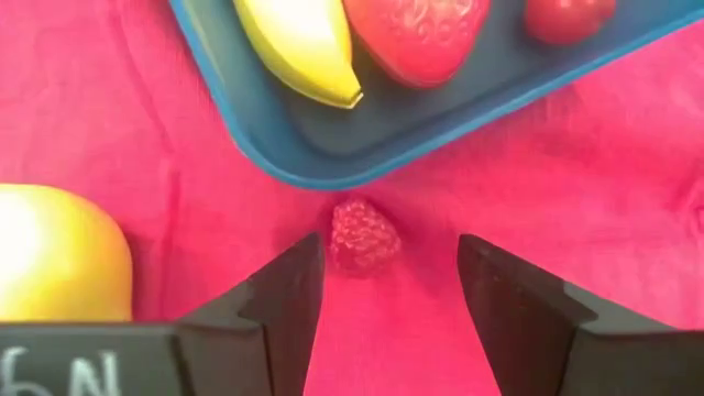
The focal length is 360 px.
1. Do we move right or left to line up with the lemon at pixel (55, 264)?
left
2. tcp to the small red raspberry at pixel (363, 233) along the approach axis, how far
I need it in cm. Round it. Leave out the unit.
2
